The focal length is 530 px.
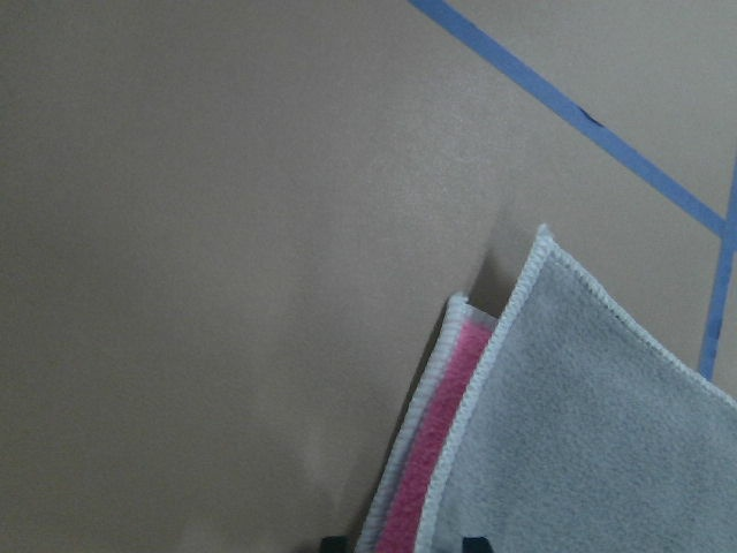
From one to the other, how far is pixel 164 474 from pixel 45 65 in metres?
0.113

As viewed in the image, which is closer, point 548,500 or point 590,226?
point 548,500

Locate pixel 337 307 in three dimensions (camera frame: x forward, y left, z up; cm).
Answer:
(16.6, 0.9, -0.9)

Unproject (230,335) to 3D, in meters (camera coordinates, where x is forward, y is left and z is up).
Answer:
(0.153, 0.039, -0.016)

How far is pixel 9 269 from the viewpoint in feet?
0.435

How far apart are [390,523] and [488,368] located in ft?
0.191

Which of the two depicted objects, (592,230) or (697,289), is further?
(697,289)

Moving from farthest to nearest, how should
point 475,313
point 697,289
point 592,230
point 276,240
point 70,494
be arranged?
point 697,289
point 592,230
point 475,313
point 276,240
point 70,494

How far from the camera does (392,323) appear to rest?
0.173 meters

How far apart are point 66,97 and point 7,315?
2.33 inches

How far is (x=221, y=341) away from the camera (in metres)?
0.151

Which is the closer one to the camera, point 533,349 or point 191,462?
point 191,462

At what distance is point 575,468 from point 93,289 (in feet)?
0.552

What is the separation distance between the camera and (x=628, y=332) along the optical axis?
0.206 meters

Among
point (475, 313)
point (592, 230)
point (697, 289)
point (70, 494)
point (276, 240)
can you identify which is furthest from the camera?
point (697, 289)

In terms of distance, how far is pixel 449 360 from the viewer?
17.7 cm

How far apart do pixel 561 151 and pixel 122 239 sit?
164 mm

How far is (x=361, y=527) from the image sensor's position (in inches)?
6.31

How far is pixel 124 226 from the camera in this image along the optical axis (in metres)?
0.145

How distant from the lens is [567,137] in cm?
21.5

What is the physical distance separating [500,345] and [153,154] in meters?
0.124

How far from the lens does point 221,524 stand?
0.145 metres

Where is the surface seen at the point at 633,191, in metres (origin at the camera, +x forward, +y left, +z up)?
(0.228, -0.113, 0.037)
